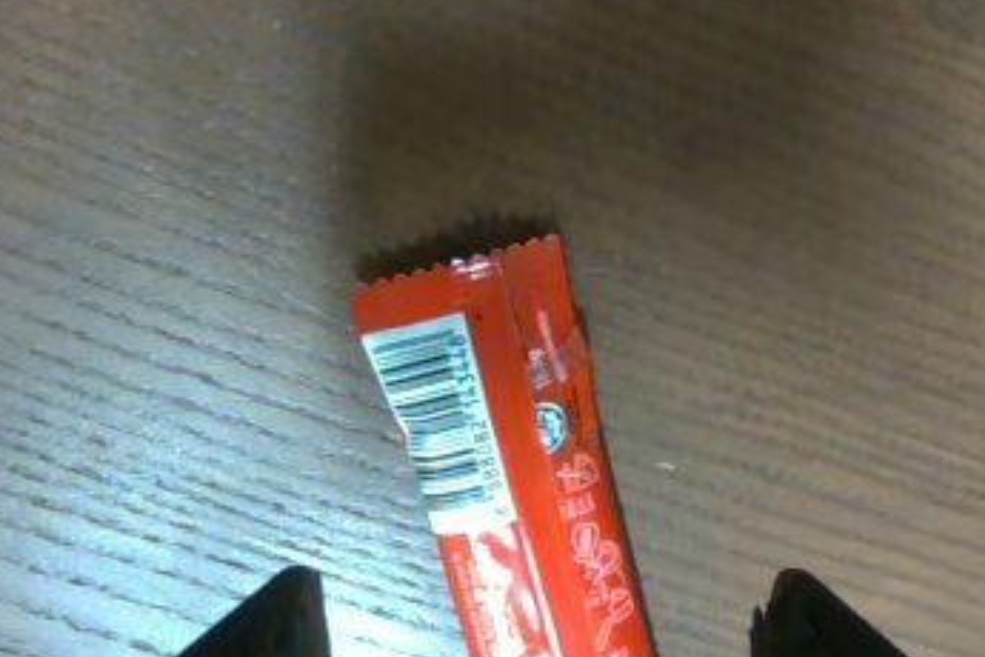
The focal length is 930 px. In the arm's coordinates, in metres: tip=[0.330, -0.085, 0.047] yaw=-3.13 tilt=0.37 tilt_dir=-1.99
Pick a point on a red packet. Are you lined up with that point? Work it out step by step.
Red packet: at (466, 324)
Going straight down, the gripper lands at: (477, 471)
Offset right in the picture ≈ -0.002 m
Offset up in the picture ≈ 0.022 m
Picture right, in the arm's axes = (cos(yaw), sin(yaw)) = (cos(-3.13), sin(-3.13)) = (-1.000, -0.012)
Picture up, in the arm's axes = (-sin(yaw), cos(yaw)) = (0.012, -1.000)
Move = offset right * picture right + offset up * picture up = -0.002 * (-1.000, -0.012) + 0.022 * (0.012, -1.000) = (0.002, -0.022) m
New position = tip + move = (0.330, -0.085) + (0.002, -0.022) = (0.332, -0.107) m
Length of the move = sqrt(0.002^2 + (-0.022)^2) = 0.022 m
Lined up (within 0.02 m)? 0.022 >= 0.02, so no
